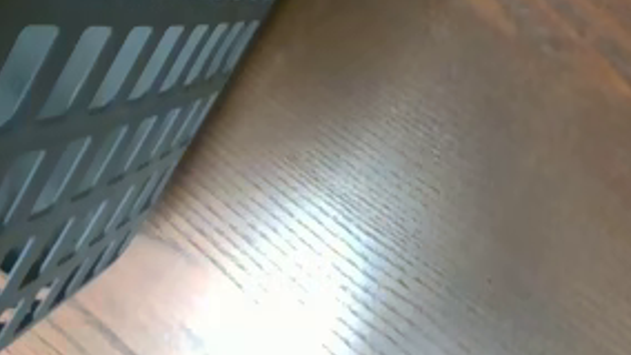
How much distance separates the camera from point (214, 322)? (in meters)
0.385m or so.
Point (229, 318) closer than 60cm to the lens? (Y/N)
Y.
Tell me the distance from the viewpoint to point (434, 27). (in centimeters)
I'd say 33.0cm.
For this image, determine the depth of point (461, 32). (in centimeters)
The depth is 32.7cm.
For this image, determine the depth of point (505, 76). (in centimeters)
About 32.5cm.
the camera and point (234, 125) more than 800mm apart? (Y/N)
N.
